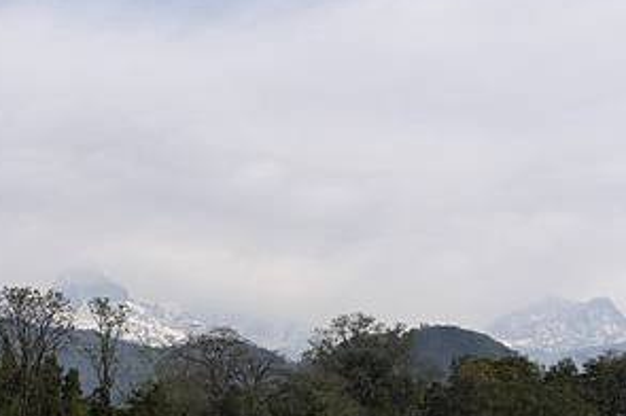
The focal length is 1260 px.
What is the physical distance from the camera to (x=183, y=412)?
73.5 m

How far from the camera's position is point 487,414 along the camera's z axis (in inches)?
3125

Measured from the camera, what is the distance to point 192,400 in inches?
2991

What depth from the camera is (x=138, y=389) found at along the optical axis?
255 feet

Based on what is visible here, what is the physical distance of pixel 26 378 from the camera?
73.6 metres

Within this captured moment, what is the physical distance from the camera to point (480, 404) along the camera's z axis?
261ft

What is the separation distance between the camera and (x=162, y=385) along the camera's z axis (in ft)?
249

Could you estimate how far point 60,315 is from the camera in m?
76.9
